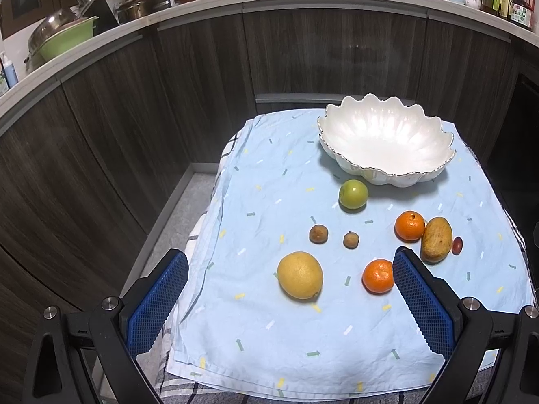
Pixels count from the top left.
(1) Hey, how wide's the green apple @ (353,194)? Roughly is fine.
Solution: 2 inches
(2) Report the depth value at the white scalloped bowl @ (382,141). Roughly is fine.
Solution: 21 inches
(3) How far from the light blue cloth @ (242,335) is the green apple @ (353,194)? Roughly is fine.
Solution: 10 inches
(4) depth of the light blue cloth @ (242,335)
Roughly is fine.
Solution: 10 inches
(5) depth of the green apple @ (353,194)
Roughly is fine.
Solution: 15 inches
